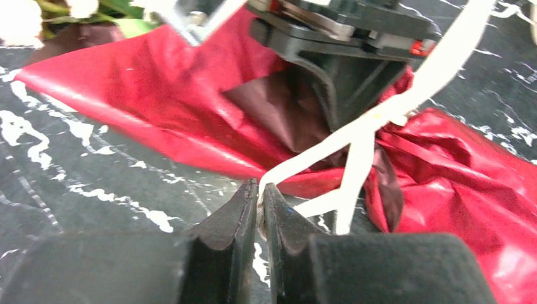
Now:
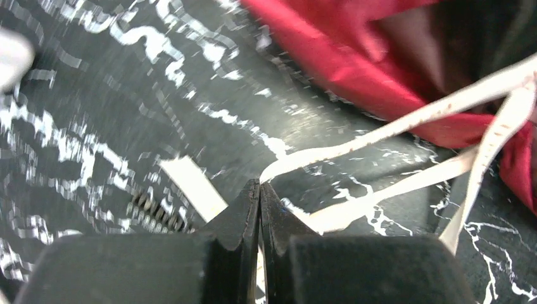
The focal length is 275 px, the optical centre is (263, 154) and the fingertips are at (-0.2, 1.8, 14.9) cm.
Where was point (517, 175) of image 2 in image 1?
[376, 213]
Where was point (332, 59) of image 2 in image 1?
[171, 143]
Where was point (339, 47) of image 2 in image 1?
[173, 132]
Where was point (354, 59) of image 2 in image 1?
[193, 141]
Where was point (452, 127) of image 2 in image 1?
[299, 184]
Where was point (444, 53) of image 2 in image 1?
[290, 115]
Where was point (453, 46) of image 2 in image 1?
[301, 106]
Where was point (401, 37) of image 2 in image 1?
[248, 107]
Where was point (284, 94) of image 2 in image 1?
[160, 164]
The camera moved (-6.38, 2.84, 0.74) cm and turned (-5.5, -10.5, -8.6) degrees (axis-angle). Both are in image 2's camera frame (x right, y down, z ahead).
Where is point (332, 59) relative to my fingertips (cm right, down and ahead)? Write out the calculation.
Match in image 1: (171, 143)
Lens distortion: small
Corrected for the turn = (171, 143) rotated by (5.5, 10.5, 8.6) degrees = (228, 108)
Parallax in x = 228 - 332 = -104 px
Pixels from centre = 228 - 263 = -35 px
Depth = (focal length · move right - pixels from centre · move ahead) / parallax = (275 · (-6.38) - (-35) · 0.74) / (-104) = (-1754.5 - (-25.9)) / (-104) = -1728.6 / (-104) = 16.6 cm
Right of the camera = (x - centre x) · depth / focal length = (332 - 263) · 16.6 / 275 = 4.2 cm
Down from the camera = (y - centre y) · depth / focal length = (59 - 154) · 16.6 / 275 = -5.7 cm
Offset = (right, down, depth) - fingertips = (4.2, -5.7, 16.6) - (-0.2, 1.8, 14.9) = (4.4, -7.5, 1.7) cm
Between the fingers? no
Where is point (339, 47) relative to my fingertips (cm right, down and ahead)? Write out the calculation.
Match in image 1: (173, 132)
Lens distortion: small
Corrected for the turn = (173, 132) rotated by (5.5, 10.5, 8.6) degrees = (231, 97)
Parallax in x = 231 - 339 = -108 px
Pixels from centre = 231 - 263 = -32 px
Depth = (focal length · move right - pixels from centre · move ahead) / parallax = (275 · (-6.38) - (-32) · 0.74) / (-108) = (-1754.5 - (-23.68)) / (-108) = -1730.82 / (-108) = 16.0 cm
Right of the camera = (x - centre x) · depth / focal length = (339 - 263) · 16.0 / 275 = 4.4 cm
Down from the camera = (y - centre y) · depth / focal length = (47 - 154) · 16.0 / 275 = -6.2 cm
Offset = (right, down, depth) - fingertips = (4.4, -6.2, 16.0) - (-0.2, 1.8, 14.9) = (4.6, -8.0, 1.1) cm
Between the fingers? no
